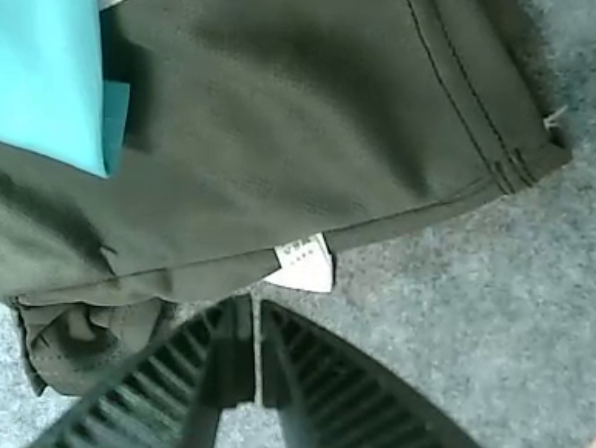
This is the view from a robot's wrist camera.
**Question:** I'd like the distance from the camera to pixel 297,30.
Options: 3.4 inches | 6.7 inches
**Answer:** 6.7 inches

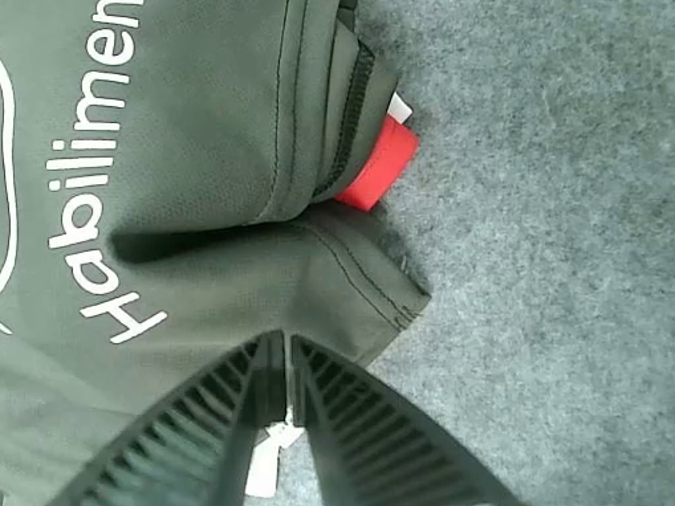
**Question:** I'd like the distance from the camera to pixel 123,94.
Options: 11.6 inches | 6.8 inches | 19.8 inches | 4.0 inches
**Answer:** 6.8 inches

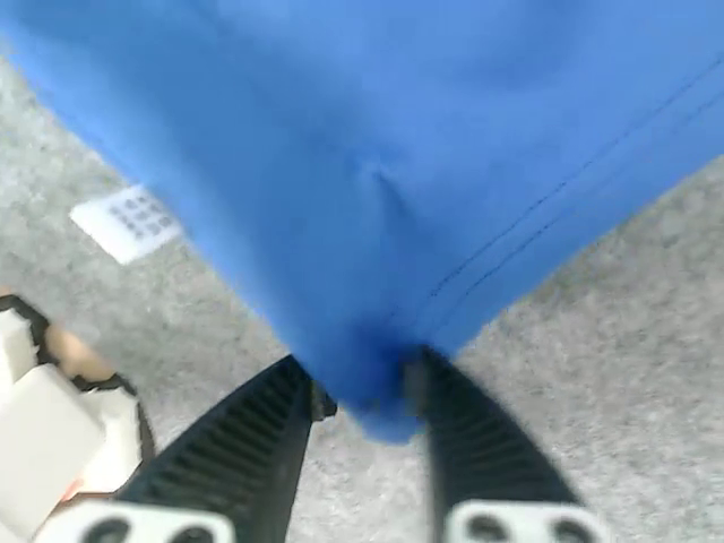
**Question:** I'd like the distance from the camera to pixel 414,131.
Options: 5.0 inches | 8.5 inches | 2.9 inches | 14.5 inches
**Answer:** 5.0 inches

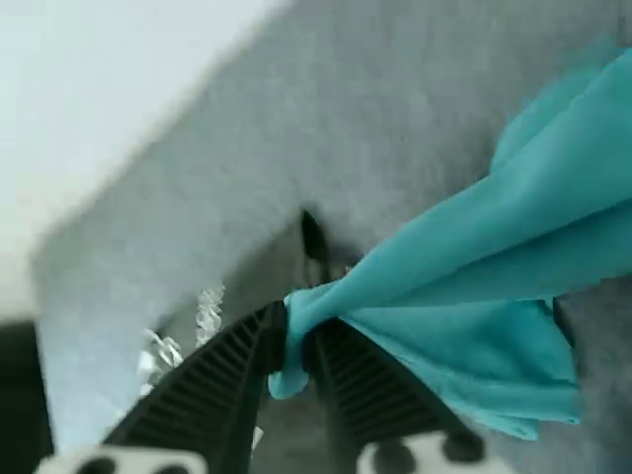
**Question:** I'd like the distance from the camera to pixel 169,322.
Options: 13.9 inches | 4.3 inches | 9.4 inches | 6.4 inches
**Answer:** 13.9 inches

